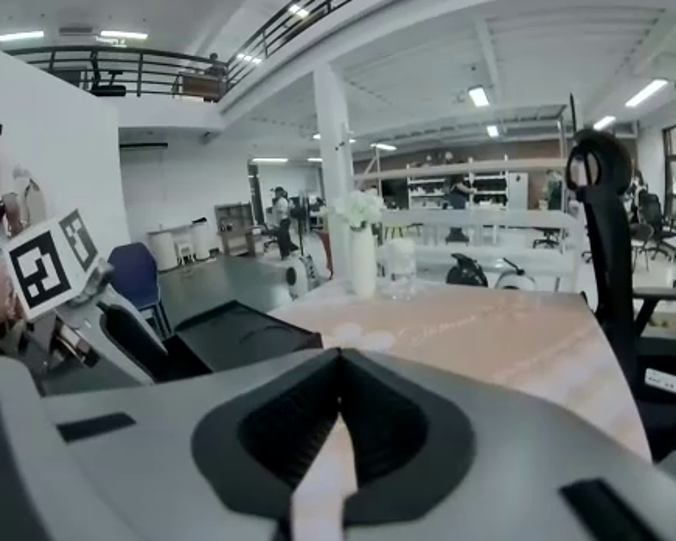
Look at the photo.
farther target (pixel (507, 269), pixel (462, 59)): Pixel (462, 59).
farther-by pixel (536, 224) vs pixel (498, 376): 3.9 feet.
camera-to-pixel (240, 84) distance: 8.7 feet.
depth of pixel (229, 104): 9.9 feet.
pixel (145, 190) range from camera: 12.2 feet.
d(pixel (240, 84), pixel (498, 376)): 13.3 feet.
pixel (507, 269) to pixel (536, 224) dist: 1.5 feet.
